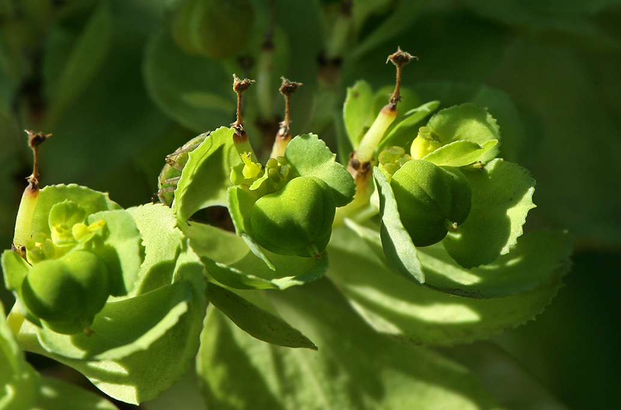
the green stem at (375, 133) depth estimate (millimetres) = 52
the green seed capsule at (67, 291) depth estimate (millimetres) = 45
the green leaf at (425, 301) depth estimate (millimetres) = 58
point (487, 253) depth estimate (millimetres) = 49
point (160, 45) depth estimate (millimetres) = 67
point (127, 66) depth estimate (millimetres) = 72
